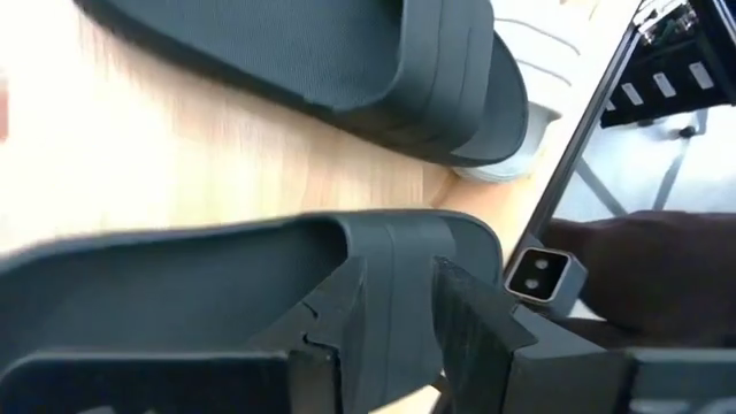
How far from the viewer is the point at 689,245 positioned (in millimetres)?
513

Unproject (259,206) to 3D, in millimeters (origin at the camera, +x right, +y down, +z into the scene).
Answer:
(-56, -2, 187)

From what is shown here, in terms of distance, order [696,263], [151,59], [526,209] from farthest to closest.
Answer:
[696,263] > [526,209] > [151,59]

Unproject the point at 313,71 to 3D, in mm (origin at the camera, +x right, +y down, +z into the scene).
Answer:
(-26, -63, 168)

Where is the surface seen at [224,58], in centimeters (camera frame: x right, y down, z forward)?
(-6.0, -6.3, 15.3)

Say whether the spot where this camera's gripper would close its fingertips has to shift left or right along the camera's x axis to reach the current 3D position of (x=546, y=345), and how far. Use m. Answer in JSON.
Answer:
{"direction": "right", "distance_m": 0.018}

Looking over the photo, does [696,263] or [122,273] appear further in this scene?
[696,263]

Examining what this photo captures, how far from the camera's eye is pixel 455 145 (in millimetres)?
198

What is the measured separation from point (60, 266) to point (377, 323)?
132mm

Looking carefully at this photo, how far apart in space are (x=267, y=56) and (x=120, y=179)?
84 mm

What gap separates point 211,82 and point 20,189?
8.8 cm

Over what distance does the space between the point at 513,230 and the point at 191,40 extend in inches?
10.87

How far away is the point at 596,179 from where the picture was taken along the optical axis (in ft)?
5.267

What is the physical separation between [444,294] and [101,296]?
0.150 metres

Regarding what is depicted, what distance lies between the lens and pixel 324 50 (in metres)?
0.172

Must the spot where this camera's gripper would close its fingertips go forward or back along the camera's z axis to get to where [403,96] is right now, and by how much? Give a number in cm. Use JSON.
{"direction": "forward", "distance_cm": 5.0}

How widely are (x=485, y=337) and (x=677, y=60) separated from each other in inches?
24.60

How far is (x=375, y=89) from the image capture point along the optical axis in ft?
0.590

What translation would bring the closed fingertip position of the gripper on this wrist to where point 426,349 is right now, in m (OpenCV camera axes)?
(0.014, 0.040, 0.050)

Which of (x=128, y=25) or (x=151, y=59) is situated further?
(x=151, y=59)

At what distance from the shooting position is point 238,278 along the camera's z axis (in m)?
0.180

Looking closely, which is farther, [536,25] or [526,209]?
[526,209]

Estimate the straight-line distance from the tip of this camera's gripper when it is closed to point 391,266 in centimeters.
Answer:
3.8

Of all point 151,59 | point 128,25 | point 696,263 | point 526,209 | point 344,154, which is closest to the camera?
point 128,25

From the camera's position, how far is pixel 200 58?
155 millimetres

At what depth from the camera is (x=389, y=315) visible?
5.78 inches

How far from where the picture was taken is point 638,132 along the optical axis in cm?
174.8
